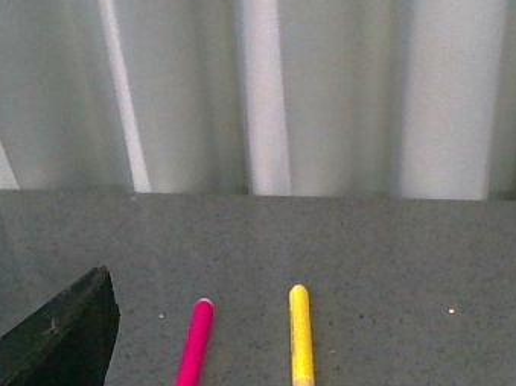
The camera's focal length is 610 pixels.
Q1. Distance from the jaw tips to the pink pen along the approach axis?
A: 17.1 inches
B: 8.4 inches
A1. B

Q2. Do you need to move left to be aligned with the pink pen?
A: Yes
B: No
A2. A

